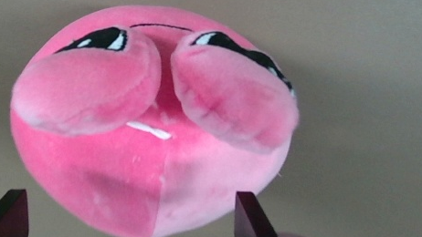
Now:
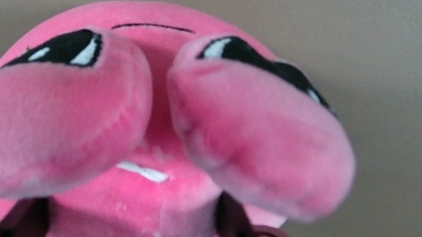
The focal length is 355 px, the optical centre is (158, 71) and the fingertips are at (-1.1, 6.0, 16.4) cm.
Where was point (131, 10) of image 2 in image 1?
[144, 13]
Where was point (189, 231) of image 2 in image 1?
[186, 178]
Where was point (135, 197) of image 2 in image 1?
[146, 150]
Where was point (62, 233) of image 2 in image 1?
[89, 183]
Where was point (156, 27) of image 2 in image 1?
[164, 27]
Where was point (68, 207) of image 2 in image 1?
[95, 161]
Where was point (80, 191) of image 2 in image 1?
[106, 148]
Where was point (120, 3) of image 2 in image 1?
[135, 7]
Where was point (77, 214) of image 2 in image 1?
[101, 167]
